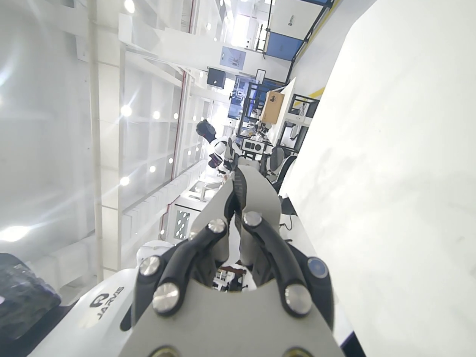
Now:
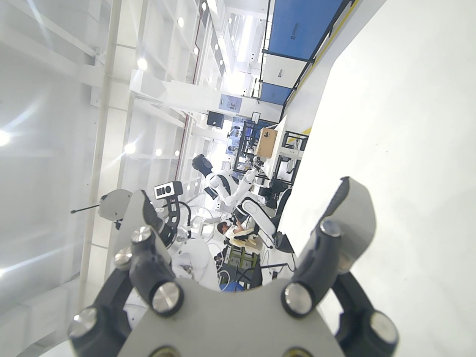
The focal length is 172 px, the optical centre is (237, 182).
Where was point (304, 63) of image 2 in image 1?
[320, 7]
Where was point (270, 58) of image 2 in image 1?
[280, 0]
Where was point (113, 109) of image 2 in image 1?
[103, 65]
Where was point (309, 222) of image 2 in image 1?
[311, 188]
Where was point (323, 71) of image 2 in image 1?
[342, 19]
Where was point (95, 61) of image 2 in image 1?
[75, 1]
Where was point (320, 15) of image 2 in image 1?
out of view
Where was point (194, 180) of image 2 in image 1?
[195, 146]
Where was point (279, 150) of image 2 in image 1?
[285, 117]
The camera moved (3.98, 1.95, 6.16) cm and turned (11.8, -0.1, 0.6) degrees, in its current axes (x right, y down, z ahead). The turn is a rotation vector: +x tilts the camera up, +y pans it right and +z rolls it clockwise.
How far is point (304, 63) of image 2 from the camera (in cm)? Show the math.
In image 1: (320, 7)
Lens distortion: small
Corrected for the turn = (320, 7) rotated by (-11.8, 0.1, -0.6) degrees = (306, 67)
Disparity in y = 67 - 63 = 4 px, too small to triangulate
Depth ≈ 321.2 cm
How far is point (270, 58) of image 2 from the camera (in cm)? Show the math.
In image 1: (280, 0)
Lens distortion: small
Corrected for the turn = (280, 0) rotated by (-11.8, 0.1, -0.6) degrees = (272, 62)
Disparity in y = 62 - 58 = 4 px, too small to triangulate
Depth ≈ 331.7 cm
